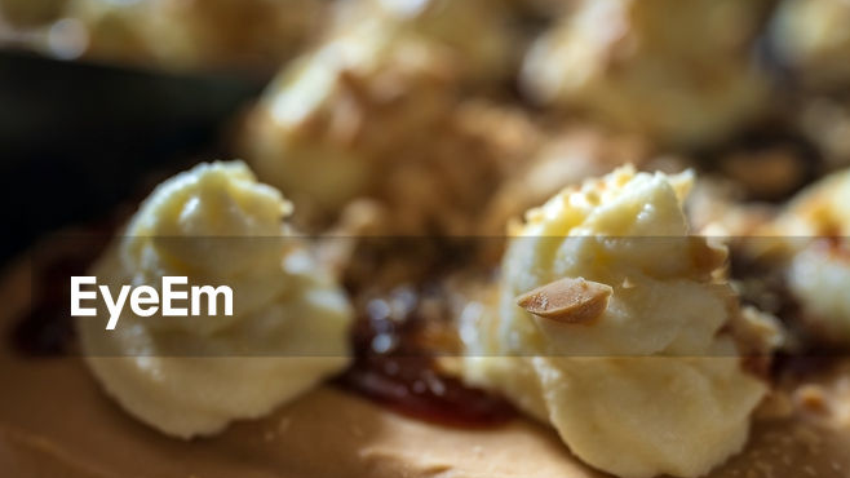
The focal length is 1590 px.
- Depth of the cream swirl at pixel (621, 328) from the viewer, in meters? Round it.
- 0.22 meters
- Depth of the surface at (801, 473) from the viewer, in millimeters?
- 224 millimeters
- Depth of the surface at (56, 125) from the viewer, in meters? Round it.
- 0.27 meters
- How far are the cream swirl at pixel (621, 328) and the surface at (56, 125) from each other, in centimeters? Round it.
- 11 centimeters
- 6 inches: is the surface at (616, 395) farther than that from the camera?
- Yes
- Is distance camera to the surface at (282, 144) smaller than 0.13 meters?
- No
